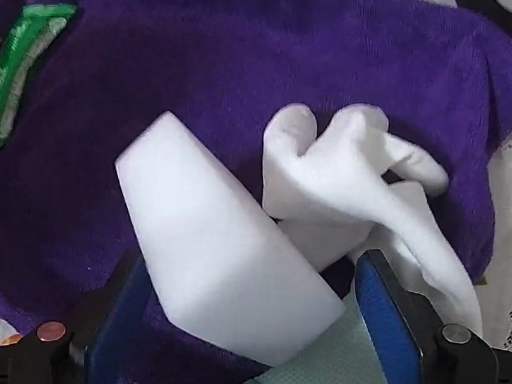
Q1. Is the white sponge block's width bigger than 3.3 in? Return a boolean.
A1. False

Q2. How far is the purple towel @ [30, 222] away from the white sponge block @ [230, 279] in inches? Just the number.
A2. 5.6

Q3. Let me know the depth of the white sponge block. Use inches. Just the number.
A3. 3.7

